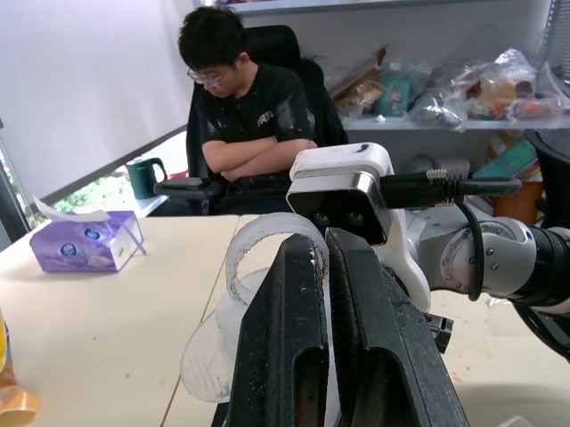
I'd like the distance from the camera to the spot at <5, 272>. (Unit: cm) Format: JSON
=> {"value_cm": 53.3}
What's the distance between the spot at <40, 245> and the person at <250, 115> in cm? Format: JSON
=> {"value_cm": 70.1}
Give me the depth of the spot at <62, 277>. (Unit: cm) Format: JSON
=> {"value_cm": 51.3}
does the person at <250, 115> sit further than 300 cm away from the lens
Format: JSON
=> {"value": false}
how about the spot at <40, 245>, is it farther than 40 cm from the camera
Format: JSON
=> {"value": true}
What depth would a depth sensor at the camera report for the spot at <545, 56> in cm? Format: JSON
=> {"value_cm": 139.4}
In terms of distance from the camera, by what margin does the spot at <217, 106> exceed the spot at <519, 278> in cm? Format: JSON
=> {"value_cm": 84.7}
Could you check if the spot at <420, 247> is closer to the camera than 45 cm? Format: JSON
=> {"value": true}
